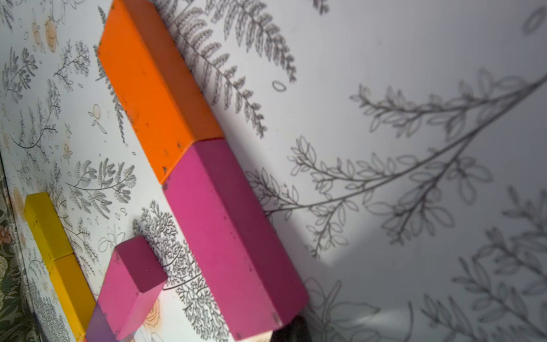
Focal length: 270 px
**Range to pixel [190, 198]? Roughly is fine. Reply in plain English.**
Pixel [190, 198] is at a depth of 0.09m.

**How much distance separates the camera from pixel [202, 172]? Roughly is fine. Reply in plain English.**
The z-distance from the camera to pixel [202, 172] is 0.09m.

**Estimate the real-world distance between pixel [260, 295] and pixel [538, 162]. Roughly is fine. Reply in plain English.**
The real-world distance between pixel [260, 295] and pixel [538, 162] is approximately 0.07m.

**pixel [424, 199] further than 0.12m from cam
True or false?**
false

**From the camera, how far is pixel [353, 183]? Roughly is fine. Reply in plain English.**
Looking through the camera, pixel [353, 183] is about 0.07m away.

